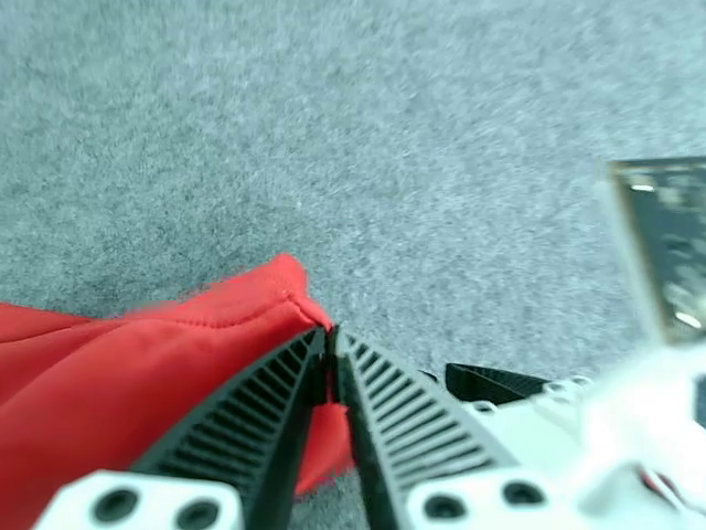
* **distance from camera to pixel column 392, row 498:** 7.4cm
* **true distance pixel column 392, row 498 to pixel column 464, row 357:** 18.9cm
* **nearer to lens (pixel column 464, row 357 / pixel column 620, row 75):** Pixel column 464, row 357
